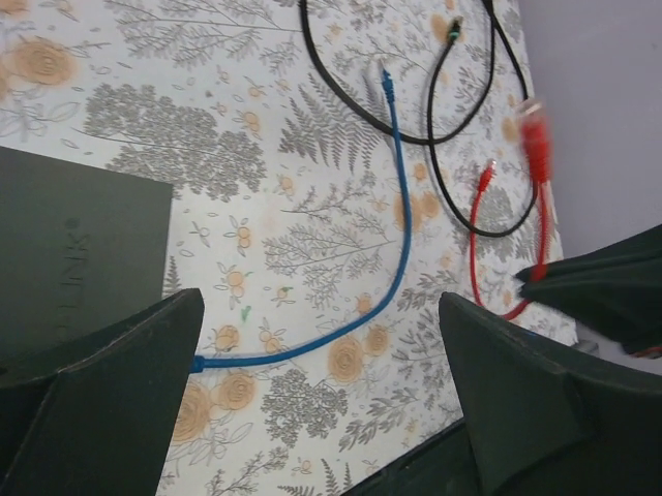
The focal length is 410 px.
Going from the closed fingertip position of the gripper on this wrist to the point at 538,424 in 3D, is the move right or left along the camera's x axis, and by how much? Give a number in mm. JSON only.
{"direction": "right", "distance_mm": 45}

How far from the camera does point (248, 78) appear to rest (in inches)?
13.18

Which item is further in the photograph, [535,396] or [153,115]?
[153,115]

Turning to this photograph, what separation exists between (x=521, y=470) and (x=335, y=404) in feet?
0.91

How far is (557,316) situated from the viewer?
0.62 meters

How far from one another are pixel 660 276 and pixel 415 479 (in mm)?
289

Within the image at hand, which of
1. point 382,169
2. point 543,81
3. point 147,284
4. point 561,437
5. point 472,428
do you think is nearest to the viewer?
point 561,437

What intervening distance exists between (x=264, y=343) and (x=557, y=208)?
0.61 meters

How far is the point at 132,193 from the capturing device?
0.25m

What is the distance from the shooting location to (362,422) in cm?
36.6

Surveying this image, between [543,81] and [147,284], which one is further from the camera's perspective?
[543,81]

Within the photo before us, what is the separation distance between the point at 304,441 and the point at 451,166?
13.94 inches

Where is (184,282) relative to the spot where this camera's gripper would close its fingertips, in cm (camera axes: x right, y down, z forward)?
(-9.5, 0.4, 13.4)

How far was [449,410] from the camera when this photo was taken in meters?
0.44

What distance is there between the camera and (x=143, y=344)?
0.336ft

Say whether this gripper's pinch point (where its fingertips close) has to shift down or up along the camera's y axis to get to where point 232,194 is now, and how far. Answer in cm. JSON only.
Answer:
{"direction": "up", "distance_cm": 6.2}

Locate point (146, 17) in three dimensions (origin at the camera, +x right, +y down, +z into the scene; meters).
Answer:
(-0.127, -0.169, 0.288)

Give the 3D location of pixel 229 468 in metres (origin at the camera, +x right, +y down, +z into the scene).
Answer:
(-0.067, 0.155, 0.287)

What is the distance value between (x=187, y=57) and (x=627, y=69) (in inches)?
25.43

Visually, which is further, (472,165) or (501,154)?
(501,154)

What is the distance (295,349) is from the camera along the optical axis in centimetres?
32.6

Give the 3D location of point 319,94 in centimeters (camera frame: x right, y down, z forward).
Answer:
(-0.4, -14.7, 37.9)

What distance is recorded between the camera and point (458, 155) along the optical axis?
0.51 metres

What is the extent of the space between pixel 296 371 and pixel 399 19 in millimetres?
410

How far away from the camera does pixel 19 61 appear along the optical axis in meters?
0.24

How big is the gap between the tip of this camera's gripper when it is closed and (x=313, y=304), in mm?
201

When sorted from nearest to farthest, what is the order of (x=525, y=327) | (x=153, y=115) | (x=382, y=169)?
1. (x=153, y=115)
2. (x=382, y=169)
3. (x=525, y=327)
